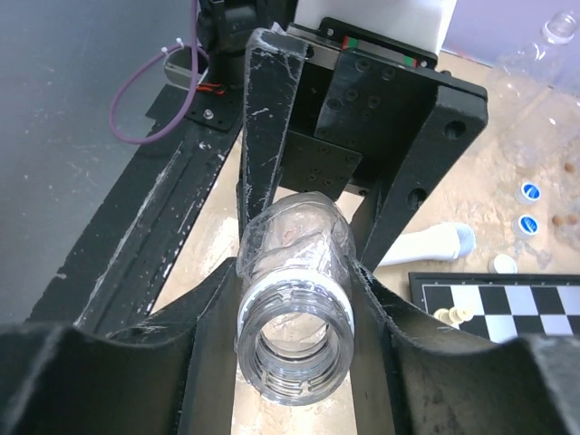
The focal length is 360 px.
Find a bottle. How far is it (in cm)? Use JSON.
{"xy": [296, 246], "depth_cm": 12.9}
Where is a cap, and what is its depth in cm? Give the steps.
Position in the image: (500, 265)
Opposite edges: (489, 263), (516, 263)
Apparent span = 516 − 489 = 27 px
Real span ≈ 3.6 cm
Depth = focal length × real span / apparent span = 360 × 3.6 / 27 = 48.0 cm
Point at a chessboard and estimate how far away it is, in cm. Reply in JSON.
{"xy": [512, 305], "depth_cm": 42.3}
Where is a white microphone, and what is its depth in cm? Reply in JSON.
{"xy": [446, 242], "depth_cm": 42.3}
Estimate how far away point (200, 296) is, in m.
0.10
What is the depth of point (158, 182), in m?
0.45
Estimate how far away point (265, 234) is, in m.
0.14
